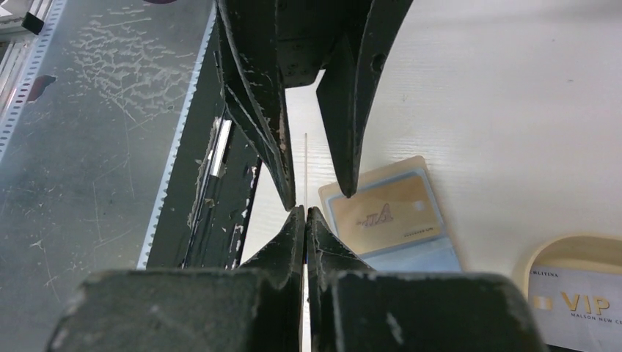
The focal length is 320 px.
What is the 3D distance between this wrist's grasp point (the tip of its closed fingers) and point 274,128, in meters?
0.044

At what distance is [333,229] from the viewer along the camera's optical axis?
0.296 m

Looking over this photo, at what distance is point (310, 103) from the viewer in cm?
35.1

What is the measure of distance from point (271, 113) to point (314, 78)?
62mm

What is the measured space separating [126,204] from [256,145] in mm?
284

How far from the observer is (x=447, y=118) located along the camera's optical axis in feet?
0.976

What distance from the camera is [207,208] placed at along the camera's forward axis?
35.5 cm

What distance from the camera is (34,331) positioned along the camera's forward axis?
38.7cm

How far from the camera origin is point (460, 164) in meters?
0.283

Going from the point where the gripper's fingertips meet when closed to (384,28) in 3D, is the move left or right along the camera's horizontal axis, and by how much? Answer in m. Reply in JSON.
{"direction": "right", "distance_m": 0.036}

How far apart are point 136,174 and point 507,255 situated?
41.1 centimetres

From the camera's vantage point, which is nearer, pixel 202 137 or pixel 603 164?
pixel 603 164

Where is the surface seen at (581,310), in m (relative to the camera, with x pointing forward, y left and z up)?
(0.218, -0.189, -0.093)

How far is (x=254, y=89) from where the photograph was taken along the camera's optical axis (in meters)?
0.143

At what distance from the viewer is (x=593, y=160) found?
0.252 m

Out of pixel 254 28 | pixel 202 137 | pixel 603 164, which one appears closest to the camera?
pixel 254 28

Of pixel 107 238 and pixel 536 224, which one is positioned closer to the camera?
pixel 536 224

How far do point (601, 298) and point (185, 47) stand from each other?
0.505 m

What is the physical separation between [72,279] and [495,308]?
48.8 cm

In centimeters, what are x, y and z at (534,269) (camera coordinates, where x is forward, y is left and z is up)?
(23.8, -17.0, -7.0)

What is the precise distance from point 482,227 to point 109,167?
44.3 cm

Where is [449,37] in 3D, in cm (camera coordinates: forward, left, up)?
(31.9, -14.2, 14.2)

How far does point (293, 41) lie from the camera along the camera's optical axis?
163 millimetres

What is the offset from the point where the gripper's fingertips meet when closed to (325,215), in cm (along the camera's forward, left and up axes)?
(15.5, -1.7, -2.0)

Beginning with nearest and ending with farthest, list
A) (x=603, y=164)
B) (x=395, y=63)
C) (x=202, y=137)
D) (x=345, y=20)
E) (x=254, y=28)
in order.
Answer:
1. (x=254, y=28)
2. (x=345, y=20)
3. (x=603, y=164)
4. (x=395, y=63)
5. (x=202, y=137)

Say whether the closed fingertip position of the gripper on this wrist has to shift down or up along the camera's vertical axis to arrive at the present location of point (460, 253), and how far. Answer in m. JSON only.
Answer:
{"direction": "down", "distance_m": 0.047}

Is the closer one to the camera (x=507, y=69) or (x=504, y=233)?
(x=504, y=233)
